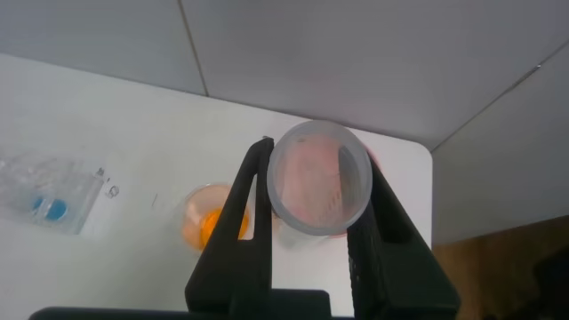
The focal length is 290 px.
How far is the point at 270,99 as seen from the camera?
1.515 feet

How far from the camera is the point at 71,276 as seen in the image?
1.215 feet

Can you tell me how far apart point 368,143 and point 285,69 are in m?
0.185

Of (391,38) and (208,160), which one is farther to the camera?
(208,160)

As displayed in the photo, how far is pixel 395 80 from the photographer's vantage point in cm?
36.9

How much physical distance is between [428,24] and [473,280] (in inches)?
44.27

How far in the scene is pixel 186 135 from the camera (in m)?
0.461

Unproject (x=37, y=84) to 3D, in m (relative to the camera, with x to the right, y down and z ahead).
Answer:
(-0.410, -0.131, 0.478)

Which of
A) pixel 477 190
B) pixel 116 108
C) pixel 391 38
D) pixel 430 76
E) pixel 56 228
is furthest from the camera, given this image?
pixel 477 190

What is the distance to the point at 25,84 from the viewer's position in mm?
476

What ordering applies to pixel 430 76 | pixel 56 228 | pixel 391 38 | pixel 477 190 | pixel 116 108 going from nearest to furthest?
pixel 391 38, pixel 430 76, pixel 56 228, pixel 116 108, pixel 477 190

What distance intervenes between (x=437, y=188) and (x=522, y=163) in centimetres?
17.3

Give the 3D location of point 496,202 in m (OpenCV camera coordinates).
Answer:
(0.487, 0.089, 0.650)

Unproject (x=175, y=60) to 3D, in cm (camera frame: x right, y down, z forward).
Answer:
(-15.7, -15.2, 42.3)

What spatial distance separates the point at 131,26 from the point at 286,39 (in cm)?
21.1

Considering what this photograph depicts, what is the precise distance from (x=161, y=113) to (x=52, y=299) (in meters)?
0.292

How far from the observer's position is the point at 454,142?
46.5cm

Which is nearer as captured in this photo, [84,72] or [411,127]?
[411,127]

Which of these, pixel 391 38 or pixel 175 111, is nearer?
pixel 391 38

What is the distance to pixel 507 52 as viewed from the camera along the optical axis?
0.299 metres

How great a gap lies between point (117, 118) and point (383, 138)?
17.19 inches

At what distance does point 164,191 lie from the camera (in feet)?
1.388

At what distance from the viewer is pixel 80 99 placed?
47.6cm
